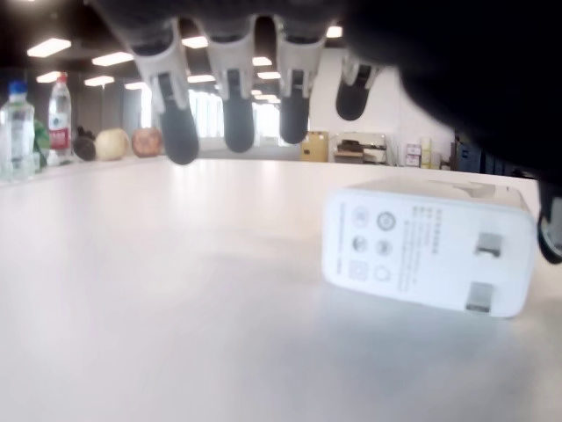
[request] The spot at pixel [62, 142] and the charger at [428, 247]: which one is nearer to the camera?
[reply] the charger at [428, 247]
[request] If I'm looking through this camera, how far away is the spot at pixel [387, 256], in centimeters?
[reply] 10.4 centimeters
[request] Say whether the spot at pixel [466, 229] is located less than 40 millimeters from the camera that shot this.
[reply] no
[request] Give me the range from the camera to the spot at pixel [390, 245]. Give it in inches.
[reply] 4.1 inches
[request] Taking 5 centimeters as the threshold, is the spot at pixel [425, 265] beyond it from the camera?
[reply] yes
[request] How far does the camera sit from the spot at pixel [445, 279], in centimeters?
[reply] 9.5 centimeters
